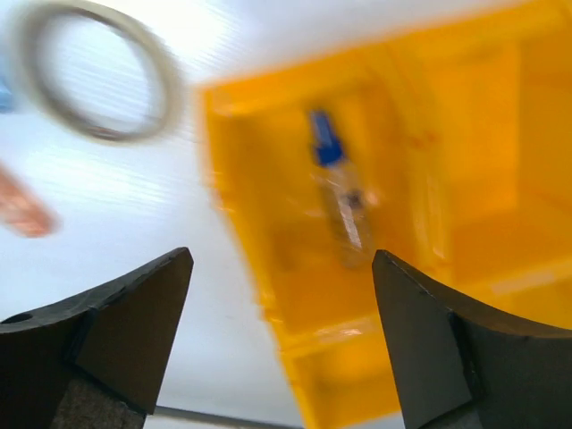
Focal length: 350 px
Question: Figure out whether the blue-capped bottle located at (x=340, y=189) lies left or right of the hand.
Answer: right

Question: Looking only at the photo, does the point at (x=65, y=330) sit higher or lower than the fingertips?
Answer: lower

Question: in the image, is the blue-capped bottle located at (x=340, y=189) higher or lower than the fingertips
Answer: higher

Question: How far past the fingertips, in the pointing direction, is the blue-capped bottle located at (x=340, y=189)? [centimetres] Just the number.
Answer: 9.2

